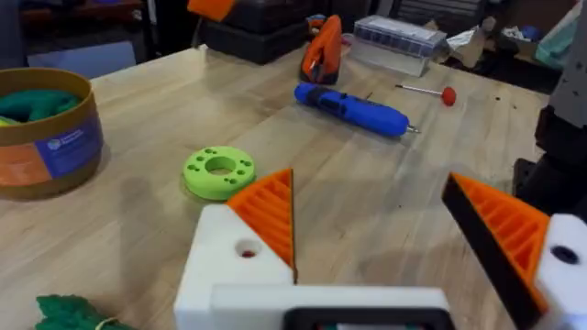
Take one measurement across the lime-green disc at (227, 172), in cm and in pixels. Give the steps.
Real span: about 8.4 cm
Opposite edges: (184, 176), (254, 170)
Apparent span = sqrt((254 - 184)^2 + (176 - 170)^2) = 70 px
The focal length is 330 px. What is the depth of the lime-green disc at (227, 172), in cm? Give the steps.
Distance = focal length * real span / apparent span = 330 * 8.4 / 70 = 39.6 cm
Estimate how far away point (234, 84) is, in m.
0.66
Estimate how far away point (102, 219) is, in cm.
35.5
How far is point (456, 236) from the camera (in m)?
0.39
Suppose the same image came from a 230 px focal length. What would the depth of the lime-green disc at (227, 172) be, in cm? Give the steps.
Distance = focal length * real span / apparent span = 230 * 8.4 / 70 = 27.6 cm
